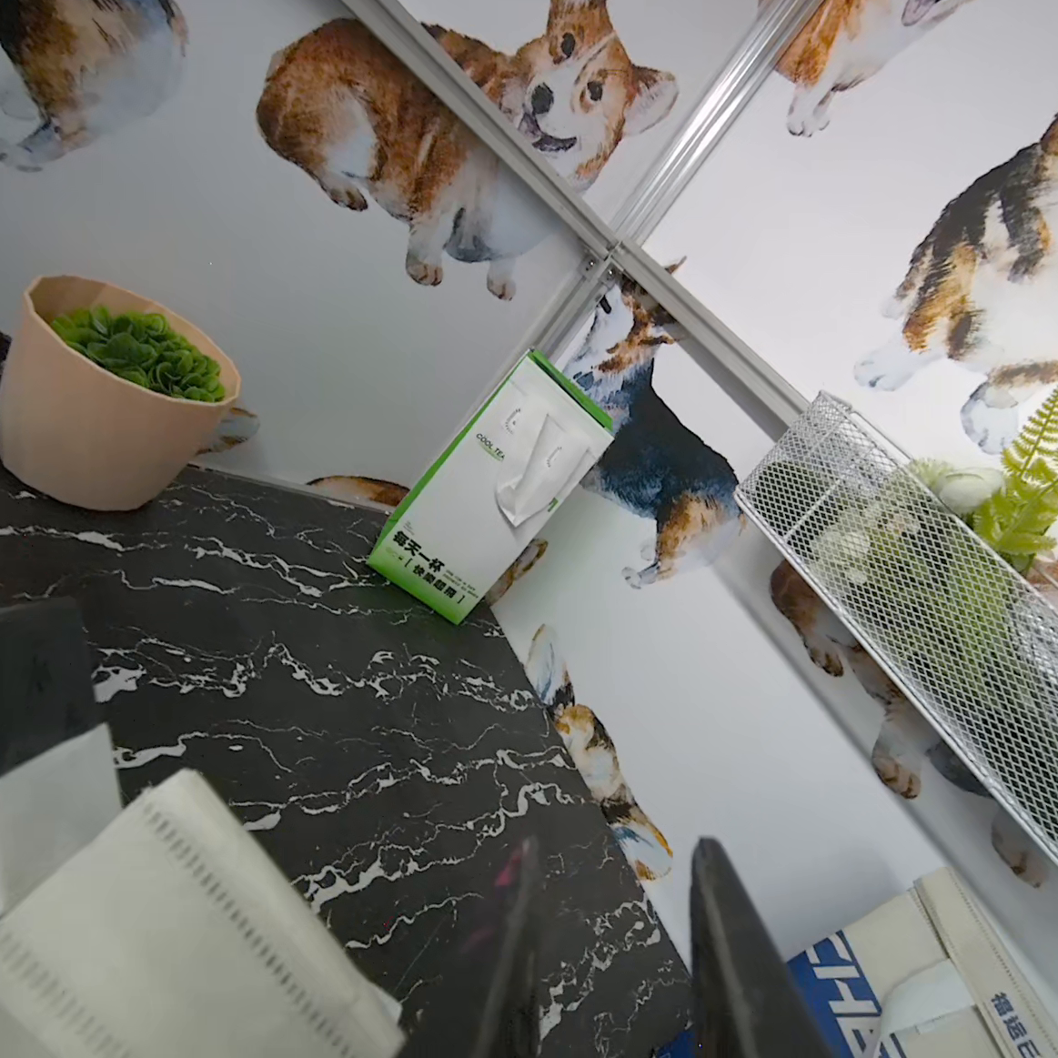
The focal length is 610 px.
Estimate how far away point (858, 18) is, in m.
0.67
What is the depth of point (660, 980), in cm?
6.6
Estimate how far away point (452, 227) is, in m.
0.65
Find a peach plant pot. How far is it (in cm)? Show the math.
Pixel: (95, 439)
Edge pixels: (69, 502), (149, 300)
Apparent size = sqrt((149 - 69)^2 + (502 - 300)^2) = 217 px
True size: about 16.7 cm
Distance from the camera = focal length * true size / apparent size = 610 * 16.7 / 217 = 46.9 cm
